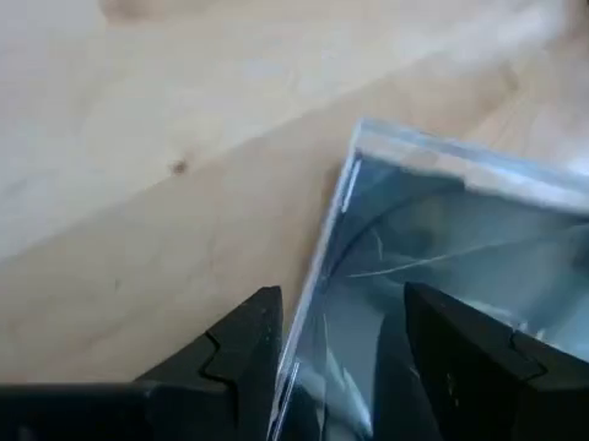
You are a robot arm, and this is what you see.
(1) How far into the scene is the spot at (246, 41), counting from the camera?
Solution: about 14.8 cm
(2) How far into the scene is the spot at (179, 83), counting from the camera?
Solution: about 12.7 cm
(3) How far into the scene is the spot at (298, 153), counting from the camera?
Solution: about 15.0 cm
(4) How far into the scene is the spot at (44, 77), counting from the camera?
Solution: about 10.4 cm
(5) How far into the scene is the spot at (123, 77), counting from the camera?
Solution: about 11.7 cm
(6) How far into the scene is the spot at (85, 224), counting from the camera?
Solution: about 10.2 cm
